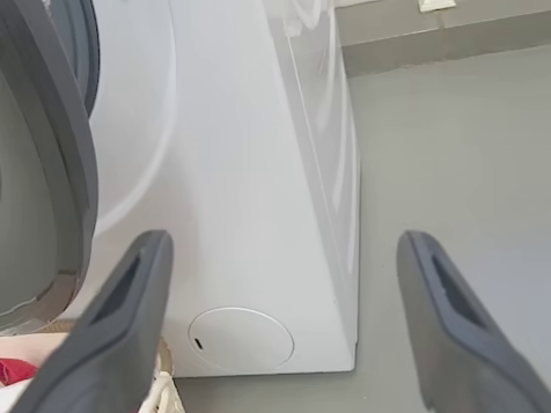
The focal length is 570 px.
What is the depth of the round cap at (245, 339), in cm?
58.1
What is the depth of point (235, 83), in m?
0.396
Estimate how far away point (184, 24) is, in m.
0.377
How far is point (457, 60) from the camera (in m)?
1.098
